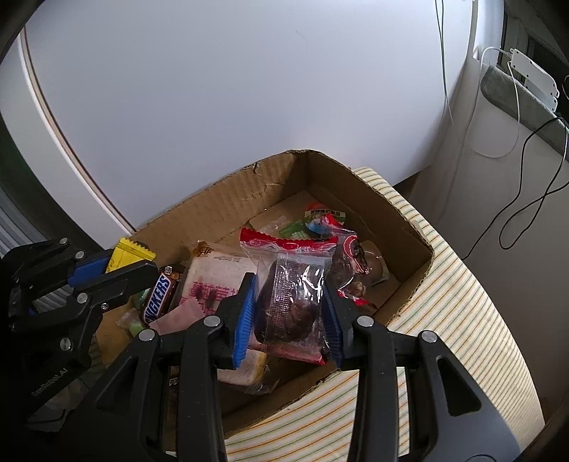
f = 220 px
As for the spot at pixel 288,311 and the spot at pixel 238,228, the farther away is the spot at pixel 238,228.
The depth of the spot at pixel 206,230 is 20.8 centimetres.
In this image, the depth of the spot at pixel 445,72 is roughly 23.8 centimetres.
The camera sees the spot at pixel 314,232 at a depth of 20.9 centimetres.
